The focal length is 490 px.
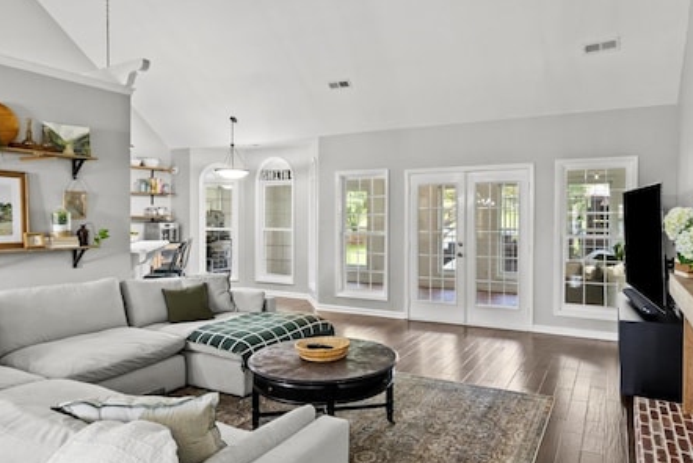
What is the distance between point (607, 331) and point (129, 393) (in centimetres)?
486

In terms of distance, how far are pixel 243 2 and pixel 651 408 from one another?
198 inches

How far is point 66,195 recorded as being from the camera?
4.84 m

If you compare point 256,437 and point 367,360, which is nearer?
point 256,437

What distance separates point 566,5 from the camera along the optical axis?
13.8 ft

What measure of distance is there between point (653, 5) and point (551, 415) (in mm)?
3552

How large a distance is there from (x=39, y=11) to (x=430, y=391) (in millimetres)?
5713

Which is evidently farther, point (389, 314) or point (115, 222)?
point (389, 314)

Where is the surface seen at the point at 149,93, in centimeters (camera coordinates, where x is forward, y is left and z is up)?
(727, 287, 204)

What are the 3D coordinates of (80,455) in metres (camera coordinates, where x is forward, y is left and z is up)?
(1.25, 0.63, -0.54)

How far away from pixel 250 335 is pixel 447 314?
3.40 m

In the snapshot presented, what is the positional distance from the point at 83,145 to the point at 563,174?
5.18m

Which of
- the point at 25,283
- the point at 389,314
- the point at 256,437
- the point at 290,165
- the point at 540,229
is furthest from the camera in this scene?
the point at 290,165

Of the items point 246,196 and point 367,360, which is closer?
point 367,360

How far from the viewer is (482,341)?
5.55m

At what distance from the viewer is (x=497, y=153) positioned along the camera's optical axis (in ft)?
19.7

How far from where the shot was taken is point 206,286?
182 inches

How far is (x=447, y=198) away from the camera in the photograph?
21.1 feet

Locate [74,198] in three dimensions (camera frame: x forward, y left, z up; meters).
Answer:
(4.89, 2.62, 0.33)

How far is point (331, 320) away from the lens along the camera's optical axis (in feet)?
22.1

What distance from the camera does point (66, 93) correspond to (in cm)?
481

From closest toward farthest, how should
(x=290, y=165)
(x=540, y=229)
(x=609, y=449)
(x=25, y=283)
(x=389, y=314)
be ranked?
(x=609, y=449) < (x=25, y=283) < (x=540, y=229) < (x=389, y=314) < (x=290, y=165)

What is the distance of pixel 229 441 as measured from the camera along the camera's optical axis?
2133 millimetres
